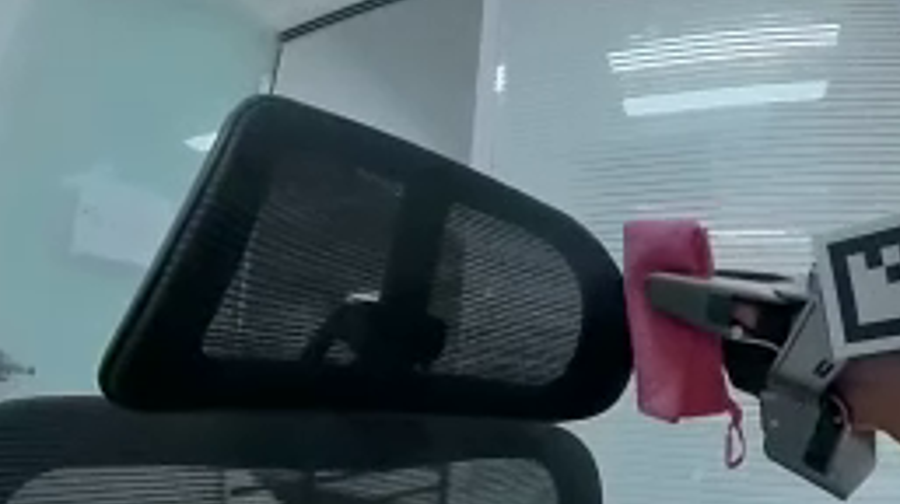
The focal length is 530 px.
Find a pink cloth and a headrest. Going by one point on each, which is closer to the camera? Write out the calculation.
Pink cloth: pixel (681, 365), depth ≈ 34.3 cm
Headrest: pixel (337, 264), depth ≈ 27.8 cm
Comparison: 27.8 < 34.3
Closer: headrest
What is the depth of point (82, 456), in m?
0.24
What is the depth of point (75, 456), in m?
0.23
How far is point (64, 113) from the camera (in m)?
1.13
